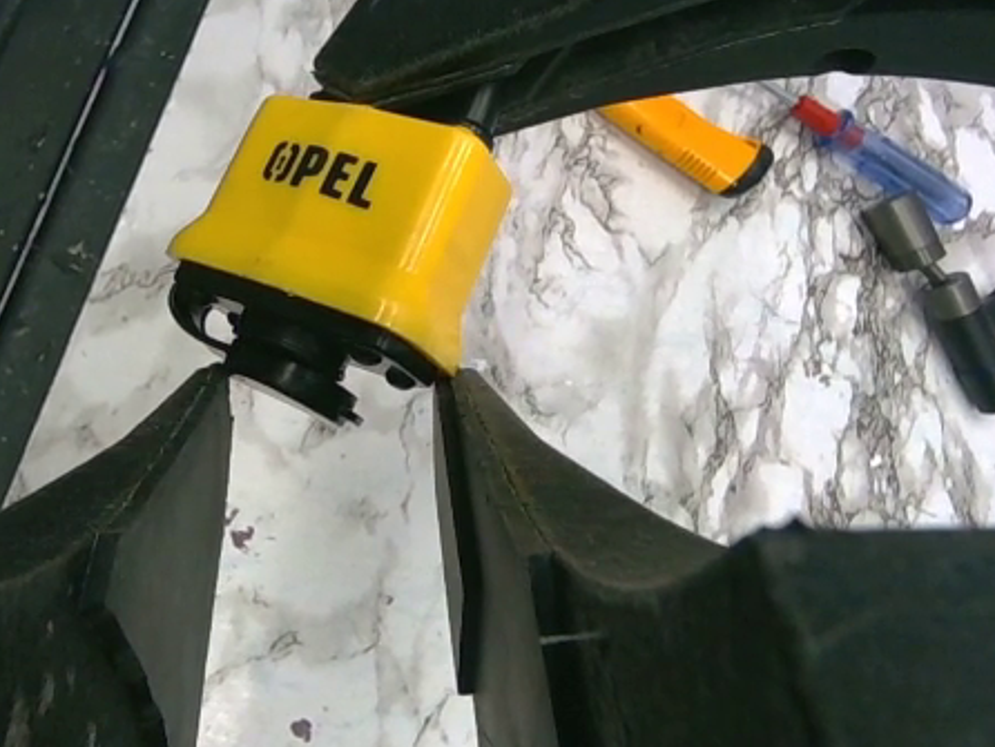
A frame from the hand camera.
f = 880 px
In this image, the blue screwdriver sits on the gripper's right.
